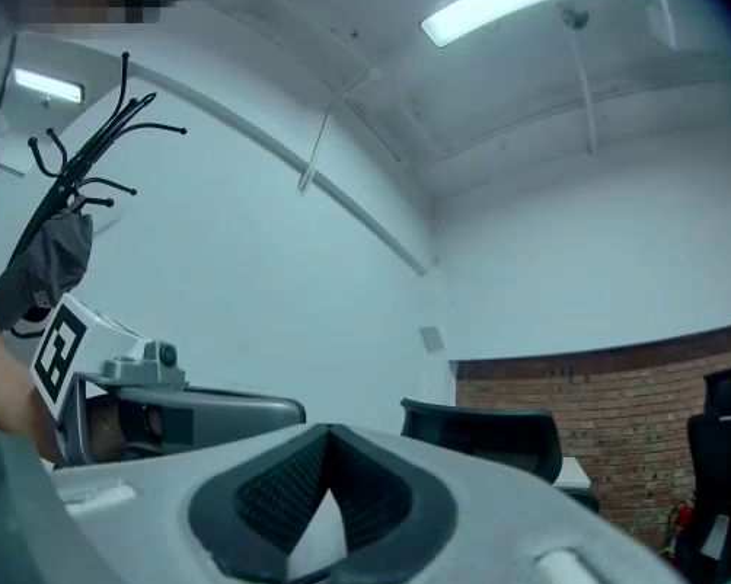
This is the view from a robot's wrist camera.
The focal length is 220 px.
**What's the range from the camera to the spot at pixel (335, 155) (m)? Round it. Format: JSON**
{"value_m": 1.37}

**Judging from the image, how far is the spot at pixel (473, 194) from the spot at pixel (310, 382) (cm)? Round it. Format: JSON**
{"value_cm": 245}

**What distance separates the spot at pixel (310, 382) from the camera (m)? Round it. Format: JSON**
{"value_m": 0.95}

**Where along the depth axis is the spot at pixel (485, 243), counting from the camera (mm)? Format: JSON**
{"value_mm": 1978}

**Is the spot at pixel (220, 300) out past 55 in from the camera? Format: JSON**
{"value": false}

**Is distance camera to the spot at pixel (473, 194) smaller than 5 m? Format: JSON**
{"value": true}

